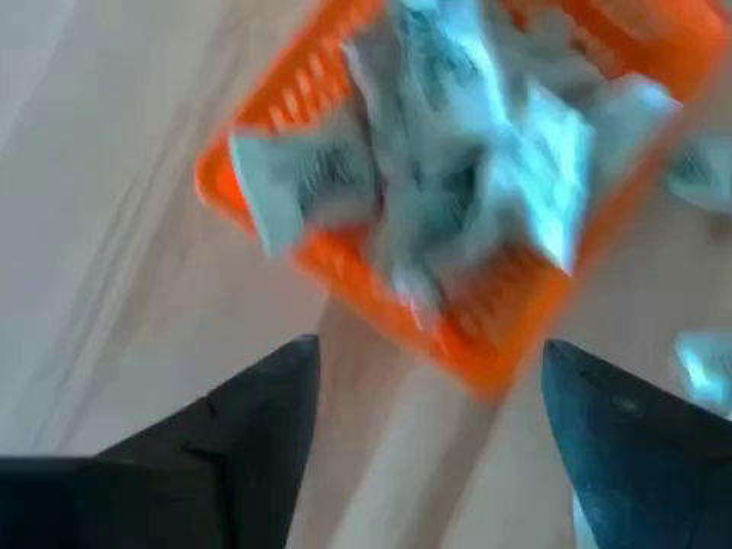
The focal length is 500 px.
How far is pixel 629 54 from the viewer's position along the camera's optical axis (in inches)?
7.26

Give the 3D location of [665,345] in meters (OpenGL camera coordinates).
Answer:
(0.136, -0.032, -0.215)

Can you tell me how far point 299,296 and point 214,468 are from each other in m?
0.139

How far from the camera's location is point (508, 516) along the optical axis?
0.681 ft

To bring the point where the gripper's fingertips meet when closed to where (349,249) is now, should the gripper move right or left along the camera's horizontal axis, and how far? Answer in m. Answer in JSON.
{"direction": "left", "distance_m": 0.021}

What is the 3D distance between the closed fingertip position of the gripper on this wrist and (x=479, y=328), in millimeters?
55

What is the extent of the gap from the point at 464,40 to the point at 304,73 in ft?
0.166

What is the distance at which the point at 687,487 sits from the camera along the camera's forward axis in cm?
6.1

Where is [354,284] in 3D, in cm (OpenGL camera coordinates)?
(-0.3, -0.3, -15.3)

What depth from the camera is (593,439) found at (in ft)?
0.275

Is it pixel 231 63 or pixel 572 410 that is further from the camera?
pixel 231 63

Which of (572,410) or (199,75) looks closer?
(572,410)

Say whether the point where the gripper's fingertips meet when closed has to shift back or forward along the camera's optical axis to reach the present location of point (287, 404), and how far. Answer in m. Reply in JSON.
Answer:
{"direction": "back", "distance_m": 0.022}

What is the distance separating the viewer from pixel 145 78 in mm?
194

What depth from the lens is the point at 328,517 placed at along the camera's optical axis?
20.0 centimetres

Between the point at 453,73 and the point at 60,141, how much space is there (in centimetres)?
14.8

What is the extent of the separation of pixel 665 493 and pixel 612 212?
110 millimetres

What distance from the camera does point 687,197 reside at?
216 millimetres

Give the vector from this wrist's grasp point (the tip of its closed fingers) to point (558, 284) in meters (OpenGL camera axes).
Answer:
(0.045, 0.017, -0.046)

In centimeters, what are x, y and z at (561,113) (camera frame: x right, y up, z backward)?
(6.2, 5.1, -15.2)

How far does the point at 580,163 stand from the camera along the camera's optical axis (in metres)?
0.150

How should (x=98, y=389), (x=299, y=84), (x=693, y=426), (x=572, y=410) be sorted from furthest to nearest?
(x=98, y=389), (x=299, y=84), (x=572, y=410), (x=693, y=426)

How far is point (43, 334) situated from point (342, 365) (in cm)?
11.3

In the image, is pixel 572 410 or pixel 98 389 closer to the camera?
pixel 572 410

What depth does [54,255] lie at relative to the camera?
0.191 metres

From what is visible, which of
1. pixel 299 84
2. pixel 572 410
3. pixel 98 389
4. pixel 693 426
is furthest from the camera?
pixel 98 389

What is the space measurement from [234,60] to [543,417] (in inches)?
7.68
